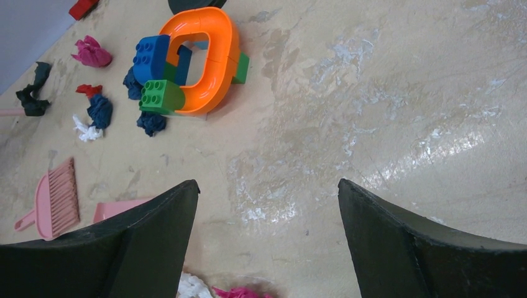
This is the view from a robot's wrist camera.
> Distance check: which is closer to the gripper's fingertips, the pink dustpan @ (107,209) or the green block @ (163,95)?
The green block.
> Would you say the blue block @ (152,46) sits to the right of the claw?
No.
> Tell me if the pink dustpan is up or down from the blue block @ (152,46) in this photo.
Down.
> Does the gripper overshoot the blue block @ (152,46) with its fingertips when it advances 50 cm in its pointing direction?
Yes.
